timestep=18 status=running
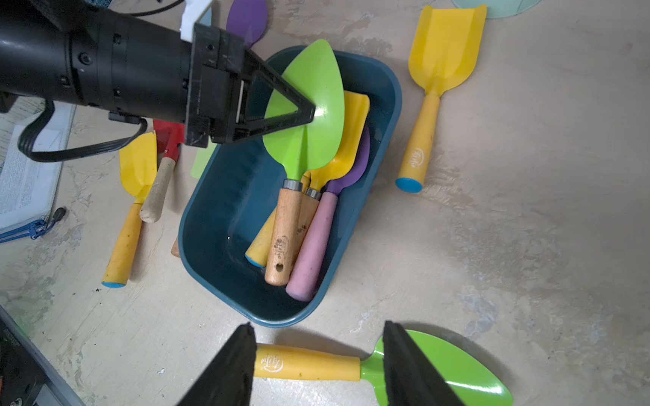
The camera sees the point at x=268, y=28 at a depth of 38 cm.
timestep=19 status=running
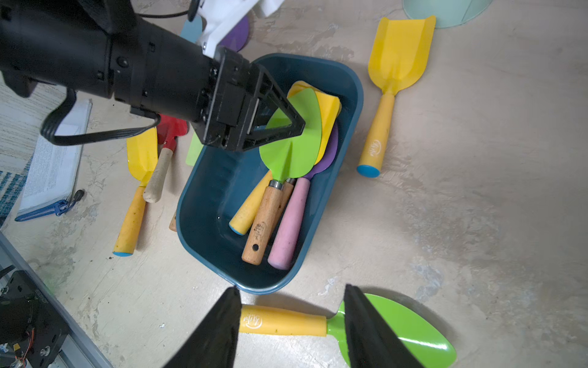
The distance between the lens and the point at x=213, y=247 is 26 cm.
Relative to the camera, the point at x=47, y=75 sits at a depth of 12 cm.
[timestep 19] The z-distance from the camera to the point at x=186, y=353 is 6 cm.
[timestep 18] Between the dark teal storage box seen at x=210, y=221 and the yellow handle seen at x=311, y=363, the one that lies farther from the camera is the dark teal storage box.
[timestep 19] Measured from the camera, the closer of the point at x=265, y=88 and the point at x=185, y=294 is the point at x=265, y=88.
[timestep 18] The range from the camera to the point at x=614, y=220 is 22 cm.
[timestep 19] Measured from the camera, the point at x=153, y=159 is 36 cm away.
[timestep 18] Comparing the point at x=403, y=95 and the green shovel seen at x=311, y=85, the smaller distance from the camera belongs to the green shovel seen at x=311, y=85.
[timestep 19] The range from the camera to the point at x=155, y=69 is 14 cm.
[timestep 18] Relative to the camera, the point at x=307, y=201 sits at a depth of 27 cm.
